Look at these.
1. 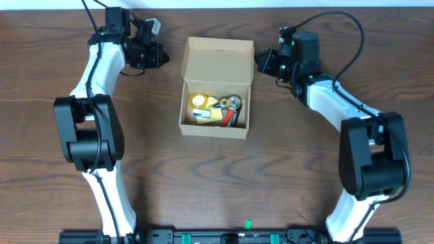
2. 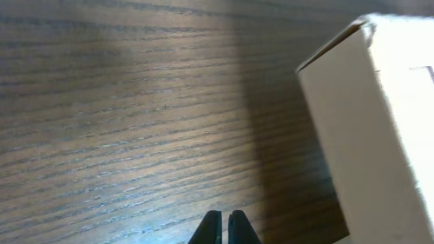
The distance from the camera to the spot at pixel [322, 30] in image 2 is twenty-four centimetres.
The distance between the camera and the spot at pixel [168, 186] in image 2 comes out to seventeen centimetres.
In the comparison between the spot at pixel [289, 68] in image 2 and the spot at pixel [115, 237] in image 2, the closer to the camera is the spot at pixel [115, 237] in image 2.
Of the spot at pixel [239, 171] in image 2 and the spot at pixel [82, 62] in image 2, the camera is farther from the spot at pixel [239, 171] in image 2.
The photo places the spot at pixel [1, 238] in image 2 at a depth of thirteen centimetres.
